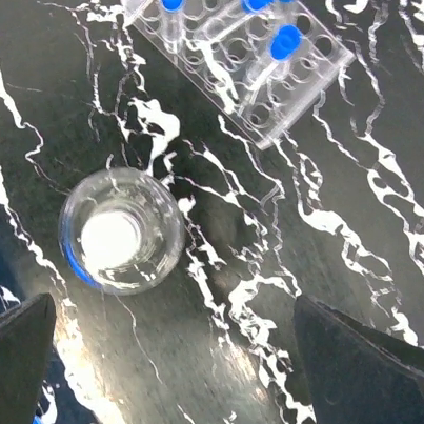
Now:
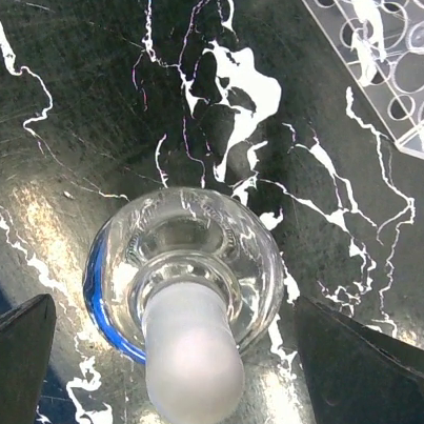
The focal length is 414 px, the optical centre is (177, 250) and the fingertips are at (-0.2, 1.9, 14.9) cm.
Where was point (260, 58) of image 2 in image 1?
[163, 104]
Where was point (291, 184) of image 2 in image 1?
[196, 178]
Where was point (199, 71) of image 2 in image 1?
[128, 115]
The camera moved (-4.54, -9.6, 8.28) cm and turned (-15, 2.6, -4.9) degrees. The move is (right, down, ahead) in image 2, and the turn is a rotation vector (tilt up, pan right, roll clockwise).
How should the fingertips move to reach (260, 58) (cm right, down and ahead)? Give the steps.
Same point in image 1: (163, 104)
Lens distortion: small
Without the rotation = (163, 104) rotated by (15, -2.6, 4.9) degrees = (160, -36)
Disparity in x = 160 - 260 = -100 px
Pixels from centre = 160 - 177 = -17 px
Depth = (focal length * move right - pixels from centre * move ahead) / disparity = (414 * (-4.54) - (-17) * 8.28) / (-100) = (-1879.56 - (-140.76)) / (-100) = -1738.8 / (-100) = 17.4 cm
Right of the camera = (x - centre x) * depth / focal length = (260 - 177) * 17.4 / 414 = 3.5 cm
Down from the camera = (y - centre y) * depth / focal length = (58 - 250) * 17.4 / 414 = -8.1 cm
From the fingertips = (right, down, depth) - fingertips = (3.5, -8.1, 17.4) - (-0.2, 1.9, 14.9) = (3.7, -10.0, 2.5) cm
If I closed now, would that point be between the fingertips? no
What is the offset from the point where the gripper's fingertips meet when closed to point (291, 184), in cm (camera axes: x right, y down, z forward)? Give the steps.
Same point in image 1: (196, 178)
Lens distortion: small
Without the rotation = (196, 178) rotated by (15, -2.6, 4.9) degrees = (189, 60)
Disparity in y = 60 - 184 = -124 px
Pixels from centre = 60 - 250 = -190 px
Depth = (focal length * move down - pixels from centre * move ahead) / disparity = (414 * (-9.6) - (-190) * 8.28) / (-124) = (-3974.4 - (-1573.2)) / (-124) = -2401.2 / (-124) = 19.4 cm
Right of the camera = (x - centre x) * depth / focal length = (291 - 177) * 19.4 / 414 = 5.3 cm
Down from the camera = (y - centre y) * depth / focal length = (184 - 250) * 19.4 / 414 = -3.1 cm
From the fingertips = (right, down, depth) - fingertips = (5.3, -3.1, 19.4) - (-0.2, 1.9, 14.9) = (5.5, -5.0, 4.5) cm
If I closed now, would that point be between the fingertips? no
